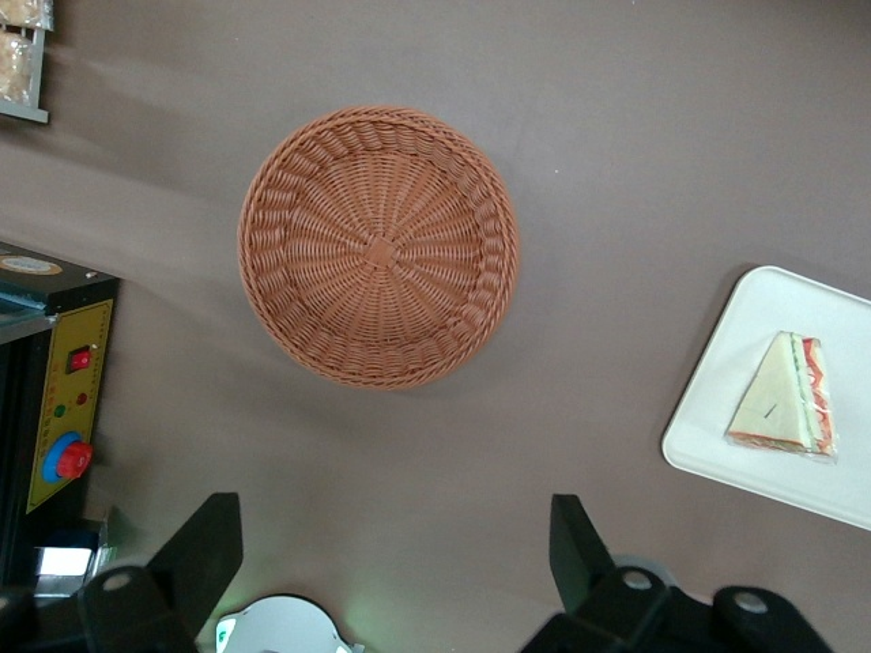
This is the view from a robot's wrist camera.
The round reddish-brown wicker basket has a width of 28.7 centimetres.
Measured point to point, the tray near (772, 299) and the round reddish-brown wicker basket near (379, 230) are 46.1 centimetres apart.
The triangular white-bread sandwich sits 57.2 centimetres from the camera.
The scene depth at the round reddish-brown wicker basket is 58.3 centimetres.
Along the camera's viewing axis, the tray near (772, 299) is 61.1 centimetres out.
